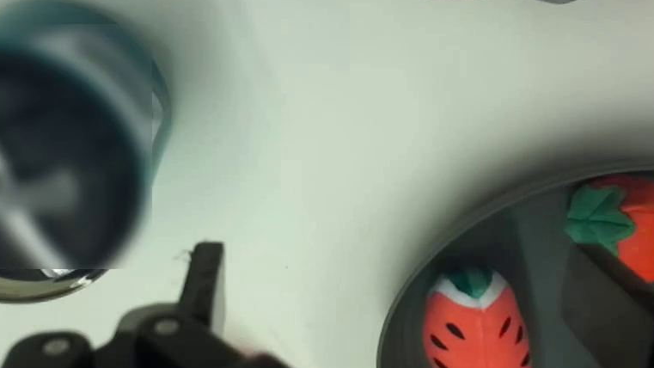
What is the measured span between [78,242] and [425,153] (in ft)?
0.60

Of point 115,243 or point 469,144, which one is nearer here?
point 115,243

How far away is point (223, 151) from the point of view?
0.34 meters

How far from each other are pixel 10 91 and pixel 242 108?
12.3cm

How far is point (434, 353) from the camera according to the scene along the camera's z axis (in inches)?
14.11

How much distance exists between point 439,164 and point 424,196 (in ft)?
0.07

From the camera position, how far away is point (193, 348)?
10.8 cm

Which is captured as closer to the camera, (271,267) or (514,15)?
(514,15)

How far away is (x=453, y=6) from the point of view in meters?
0.30

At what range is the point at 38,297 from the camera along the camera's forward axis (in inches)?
10.64

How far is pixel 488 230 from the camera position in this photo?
356 mm

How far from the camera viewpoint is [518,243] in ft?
1.20

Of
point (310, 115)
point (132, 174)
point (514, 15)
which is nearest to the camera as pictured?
point (132, 174)

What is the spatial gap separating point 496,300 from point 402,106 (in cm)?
10.8

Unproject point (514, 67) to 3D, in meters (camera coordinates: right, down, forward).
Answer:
(0.091, -0.057, 0.320)

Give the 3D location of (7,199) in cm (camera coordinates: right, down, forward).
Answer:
(-12.4, 0.6, 23.5)

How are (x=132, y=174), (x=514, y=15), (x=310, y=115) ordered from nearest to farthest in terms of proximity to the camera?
(x=132, y=174) < (x=514, y=15) < (x=310, y=115)

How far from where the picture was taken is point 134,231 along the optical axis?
0.866 feet

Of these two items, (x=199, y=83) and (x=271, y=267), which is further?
(x=271, y=267)

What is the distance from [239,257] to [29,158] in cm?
16.0

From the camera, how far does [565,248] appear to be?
36.8 centimetres

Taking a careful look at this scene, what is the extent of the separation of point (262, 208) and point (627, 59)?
20.0cm

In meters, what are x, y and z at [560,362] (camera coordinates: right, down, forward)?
(0.145, 0.112, 0.410)
